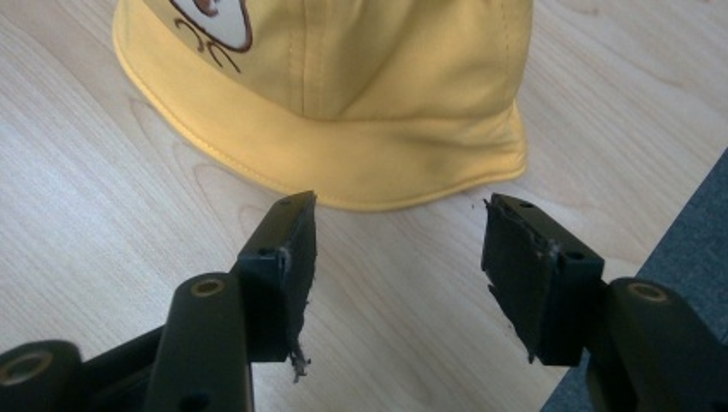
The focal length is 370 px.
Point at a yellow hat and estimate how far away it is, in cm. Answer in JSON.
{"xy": [342, 96], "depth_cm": 13.6}
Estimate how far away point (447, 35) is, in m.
0.120
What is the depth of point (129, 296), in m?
0.165
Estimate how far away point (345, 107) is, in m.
0.144
